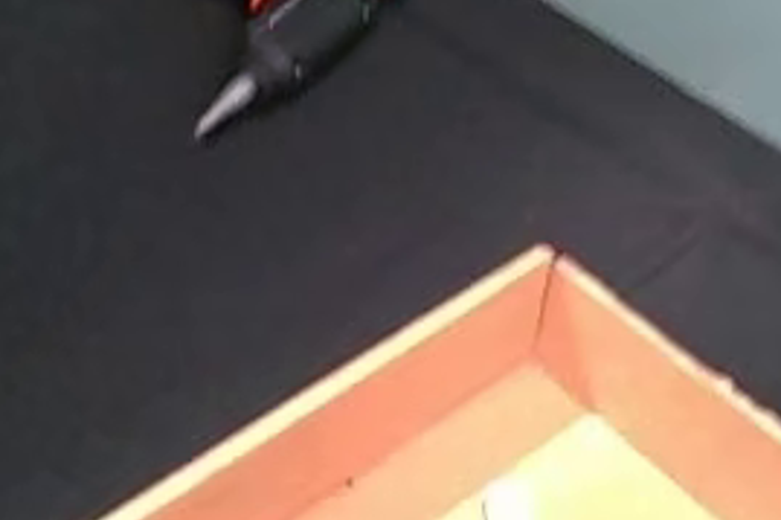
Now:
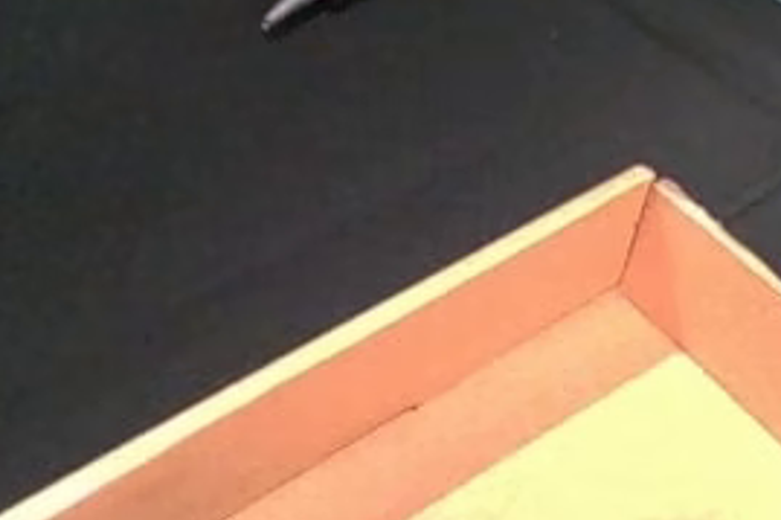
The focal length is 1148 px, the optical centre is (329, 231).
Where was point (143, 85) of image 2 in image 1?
[86, 196]
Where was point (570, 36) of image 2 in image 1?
[480, 125]
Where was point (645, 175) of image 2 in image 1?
[546, 254]
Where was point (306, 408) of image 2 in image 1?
[245, 489]
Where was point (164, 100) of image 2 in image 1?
[105, 208]
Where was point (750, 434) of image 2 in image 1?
[656, 485]
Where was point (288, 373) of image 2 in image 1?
[225, 458]
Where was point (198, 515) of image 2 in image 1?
out of view
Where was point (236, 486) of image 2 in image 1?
out of view
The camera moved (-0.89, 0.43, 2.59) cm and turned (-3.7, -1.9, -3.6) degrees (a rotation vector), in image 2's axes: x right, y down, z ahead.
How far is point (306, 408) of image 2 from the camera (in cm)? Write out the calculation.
Same point in image 1: (245, 489)
Lens distortion: small
Without the rotation = (245, 489) rotated by (3.7, 1.9, 3.6) degrees = (270, 407)
Disparity in x = 270 - 306 = -36 px
Pixels from centre = 270 - 329 = -59 px
Depth = (focal length * move right - pixels from centre * move ahead) / disparity = (1148 * (-0.89) - (-59) * 2.59) / (-36) = (-1021.72 - (-152.81)) / (-36) = -868.91 / (-36) = 24.1 cm
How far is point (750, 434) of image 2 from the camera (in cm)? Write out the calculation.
Same point in image 1: (656, 485)
Lens distortion: small
Without the rotation = (656, 485) rotated by (3.7, 1.9, 3.6) degrees = (679, 431)
Disparity in x = 679 - 750 = -71 px
Pixels from centre = 679 - 329 = 350 px
Depth = (focal length * move right - pixels from centre * move ahead) / disparity = (1148 * (-0.89) - 350 * 2.59) / (-71) = (-1021.72 - 906.5) / (-71) = -1928.22 / (-71) = 27.2 cm
